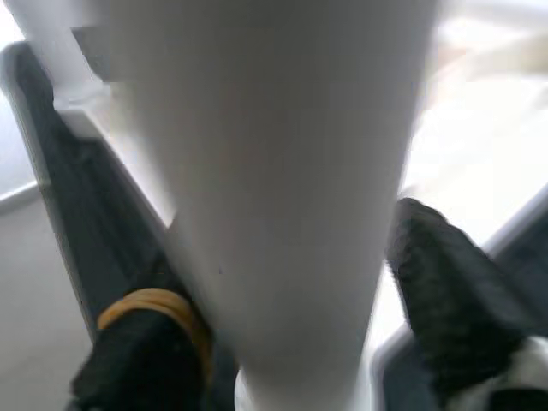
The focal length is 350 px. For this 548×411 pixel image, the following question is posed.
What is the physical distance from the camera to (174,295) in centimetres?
6.4

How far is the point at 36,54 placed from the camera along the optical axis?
281 mm

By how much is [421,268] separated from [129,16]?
7.0cm

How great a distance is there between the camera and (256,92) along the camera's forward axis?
0.05 m

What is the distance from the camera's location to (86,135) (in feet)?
1.04

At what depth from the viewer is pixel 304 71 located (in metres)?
0.05

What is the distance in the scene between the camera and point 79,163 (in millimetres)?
311

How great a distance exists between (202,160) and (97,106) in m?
0.30

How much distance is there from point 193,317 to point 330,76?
0.05 metres

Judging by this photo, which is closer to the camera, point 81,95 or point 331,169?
point 331,169

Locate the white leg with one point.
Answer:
(274, 172)

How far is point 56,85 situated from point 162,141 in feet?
0.99

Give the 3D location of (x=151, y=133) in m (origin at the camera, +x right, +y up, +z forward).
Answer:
(-0.023, 0.012, 0.065)

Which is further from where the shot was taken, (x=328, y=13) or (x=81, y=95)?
(x=81, y=95)

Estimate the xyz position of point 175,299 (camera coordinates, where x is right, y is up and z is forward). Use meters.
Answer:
(-0.018, -0.018, 0.063)

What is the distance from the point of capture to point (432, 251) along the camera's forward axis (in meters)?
0.07

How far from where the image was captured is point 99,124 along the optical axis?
30.6 cm

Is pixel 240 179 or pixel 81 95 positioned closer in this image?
pixel 240 179
